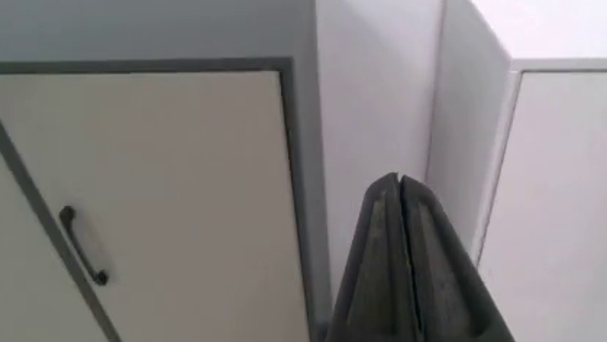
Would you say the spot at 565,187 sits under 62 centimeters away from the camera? Yep
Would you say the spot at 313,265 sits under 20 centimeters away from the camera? Nope
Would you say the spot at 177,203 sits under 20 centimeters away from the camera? Nope
